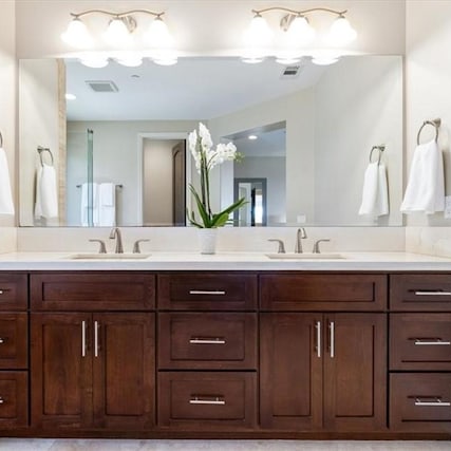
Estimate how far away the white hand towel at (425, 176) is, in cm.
206.1
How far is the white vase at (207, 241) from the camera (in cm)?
227.0
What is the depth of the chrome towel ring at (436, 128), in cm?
212.1
